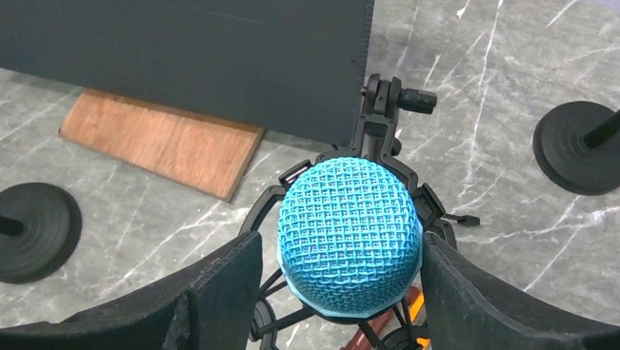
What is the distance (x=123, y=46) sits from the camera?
17.29 inches

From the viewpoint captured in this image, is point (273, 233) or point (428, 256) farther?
point (273, 233)

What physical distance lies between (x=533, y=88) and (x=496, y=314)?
475 mm

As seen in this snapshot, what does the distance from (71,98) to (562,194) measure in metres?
0.582

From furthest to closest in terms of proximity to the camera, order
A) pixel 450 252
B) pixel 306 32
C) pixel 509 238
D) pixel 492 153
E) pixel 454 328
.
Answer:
pixel 492 153 → pixel 509 238 → pixel 306 32 → pixel 450 252 → pixel 454 328

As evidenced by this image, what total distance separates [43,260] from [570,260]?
0.544 m

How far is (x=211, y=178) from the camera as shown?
460 mm

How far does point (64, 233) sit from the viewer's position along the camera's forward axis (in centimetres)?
45.9

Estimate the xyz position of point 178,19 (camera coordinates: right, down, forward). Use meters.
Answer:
(-0.119, -0.142, 0.397)

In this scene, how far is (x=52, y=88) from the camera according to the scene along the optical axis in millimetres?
541

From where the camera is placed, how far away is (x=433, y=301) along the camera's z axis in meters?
0.117

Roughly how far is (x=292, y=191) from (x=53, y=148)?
486mm

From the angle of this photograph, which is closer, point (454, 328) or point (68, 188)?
point (454, 328)

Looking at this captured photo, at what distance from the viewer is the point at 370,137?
198mm

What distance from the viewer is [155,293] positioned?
0.304 ft

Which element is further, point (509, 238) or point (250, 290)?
point (509, 238)

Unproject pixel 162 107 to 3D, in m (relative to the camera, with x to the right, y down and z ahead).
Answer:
(-0.168, -0.077, 0.497)

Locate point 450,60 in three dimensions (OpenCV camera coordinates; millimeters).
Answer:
(171, -139, 491)

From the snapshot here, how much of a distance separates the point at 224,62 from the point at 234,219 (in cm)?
16.3

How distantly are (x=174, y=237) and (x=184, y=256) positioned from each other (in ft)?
0.079

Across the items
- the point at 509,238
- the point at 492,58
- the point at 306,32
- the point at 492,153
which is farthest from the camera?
the point at 492,58

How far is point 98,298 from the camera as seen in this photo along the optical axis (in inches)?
17.53

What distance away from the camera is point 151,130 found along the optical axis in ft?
1.605
